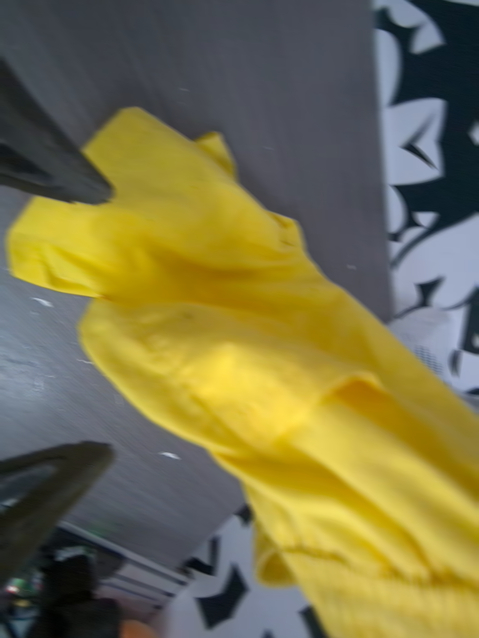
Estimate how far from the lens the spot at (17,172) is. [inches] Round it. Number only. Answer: 3
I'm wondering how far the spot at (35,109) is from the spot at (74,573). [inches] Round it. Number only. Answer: 22
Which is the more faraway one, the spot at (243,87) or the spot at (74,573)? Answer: spot at (74,573)
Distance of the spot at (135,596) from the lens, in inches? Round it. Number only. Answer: 21
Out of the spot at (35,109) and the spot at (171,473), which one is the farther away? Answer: spot at (171,473)
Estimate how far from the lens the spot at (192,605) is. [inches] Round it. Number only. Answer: 23
